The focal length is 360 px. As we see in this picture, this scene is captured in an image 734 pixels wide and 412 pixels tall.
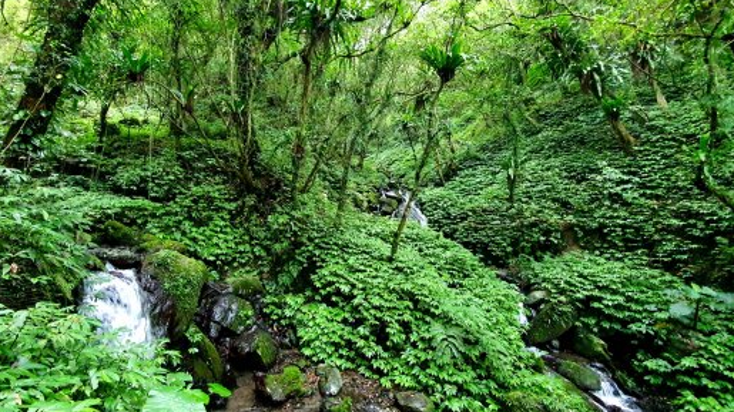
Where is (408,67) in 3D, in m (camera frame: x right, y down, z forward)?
(0.98, -3.38, 8.77)

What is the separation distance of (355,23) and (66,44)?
4.09 metres

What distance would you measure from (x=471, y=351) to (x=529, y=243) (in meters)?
4.23

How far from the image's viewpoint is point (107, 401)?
1.41 meters

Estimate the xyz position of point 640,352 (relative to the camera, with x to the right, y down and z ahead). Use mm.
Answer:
(4000, 2158, 5514)

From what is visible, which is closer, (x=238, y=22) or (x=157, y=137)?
(x=238, y=22)

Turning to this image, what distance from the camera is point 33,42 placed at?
3.59m

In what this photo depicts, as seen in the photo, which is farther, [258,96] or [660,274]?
[258,96]

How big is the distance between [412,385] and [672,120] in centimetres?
989

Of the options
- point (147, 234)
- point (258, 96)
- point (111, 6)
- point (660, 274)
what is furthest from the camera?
point (258, 96)

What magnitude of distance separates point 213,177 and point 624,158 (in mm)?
9761

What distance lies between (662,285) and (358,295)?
16.1 ft

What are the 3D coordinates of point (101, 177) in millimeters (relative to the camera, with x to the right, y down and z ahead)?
(-4970, -533, 6377)

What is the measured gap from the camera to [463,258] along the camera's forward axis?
7.10 meters

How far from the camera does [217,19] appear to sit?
6075 millimetres

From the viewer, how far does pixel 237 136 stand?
643cm

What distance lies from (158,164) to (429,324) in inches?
224

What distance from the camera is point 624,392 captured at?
524cm

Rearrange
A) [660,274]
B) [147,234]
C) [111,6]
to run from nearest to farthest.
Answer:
[111,6]
[147,234]
[660,274]

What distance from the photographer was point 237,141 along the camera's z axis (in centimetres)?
624

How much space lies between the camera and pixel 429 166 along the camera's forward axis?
12.7m

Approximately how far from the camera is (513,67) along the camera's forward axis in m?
9.64

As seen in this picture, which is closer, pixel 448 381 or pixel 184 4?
pixel 448 381
